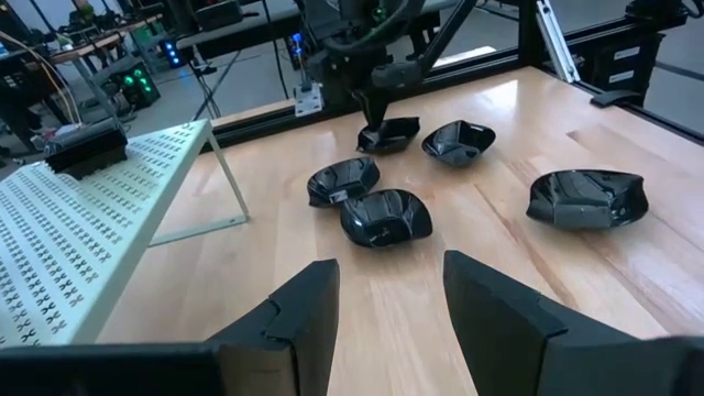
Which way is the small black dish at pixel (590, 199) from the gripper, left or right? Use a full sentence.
Relative to the end effector, the small black dish at pixel (590, 199) falls on the right.

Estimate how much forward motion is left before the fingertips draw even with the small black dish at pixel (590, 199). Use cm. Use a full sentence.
Moving straight along its axis, the tool tip reaches the level of the small black dish at pixel (590, 199) after 19.5 cm.

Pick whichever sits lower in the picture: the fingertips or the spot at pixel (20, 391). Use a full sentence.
In the picture, the spot at pixel (20, 391) appears lower than the fingertips.

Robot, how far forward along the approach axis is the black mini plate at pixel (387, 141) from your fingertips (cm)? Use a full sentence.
Along where the gripper points, the separation between its tips and the black mini plate at pixel (387, 141) is 40.4 cm.

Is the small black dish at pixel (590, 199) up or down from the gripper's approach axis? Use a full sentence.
In the gripper frame, pointing straight at the small black dish at pixel (590, 199) requires the gripper to move down.

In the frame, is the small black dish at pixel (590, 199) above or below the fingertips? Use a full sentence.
The small black dish at pixel (590, 199) appears above the fingertips in the frame.

